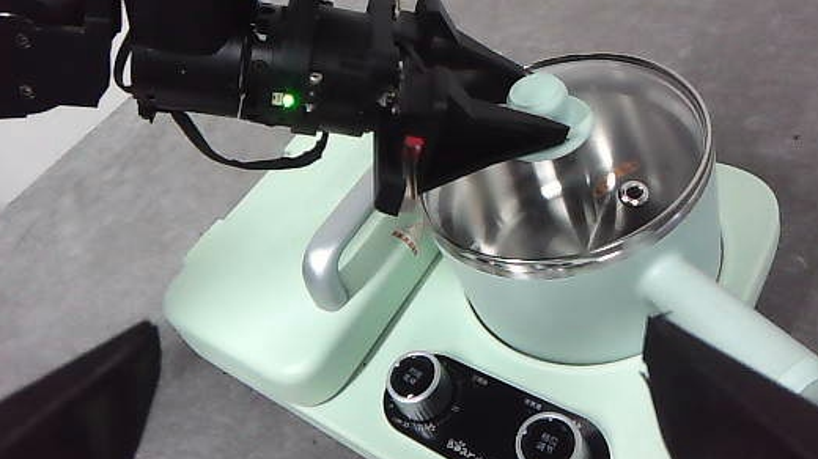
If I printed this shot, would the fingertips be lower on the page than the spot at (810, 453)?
No
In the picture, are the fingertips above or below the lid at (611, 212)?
Below
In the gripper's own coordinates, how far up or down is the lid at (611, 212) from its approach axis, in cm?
down 7.7
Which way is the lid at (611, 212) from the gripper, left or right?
right
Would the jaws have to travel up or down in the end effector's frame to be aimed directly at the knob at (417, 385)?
down
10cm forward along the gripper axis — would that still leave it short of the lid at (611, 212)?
Yes
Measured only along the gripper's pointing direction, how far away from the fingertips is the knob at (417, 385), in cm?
22.0
